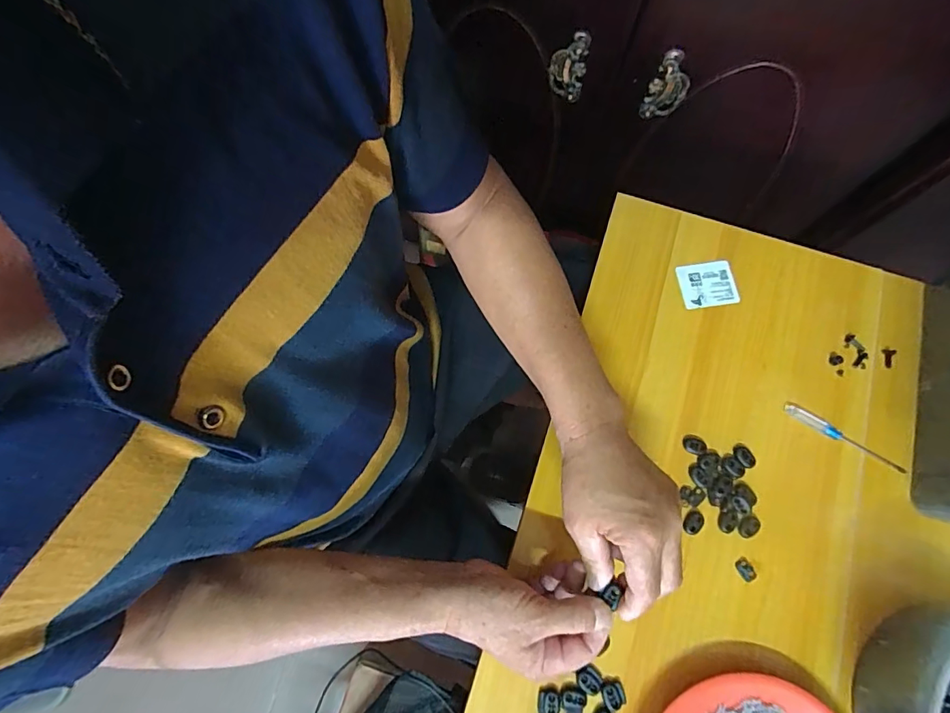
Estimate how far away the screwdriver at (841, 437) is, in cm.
45.8
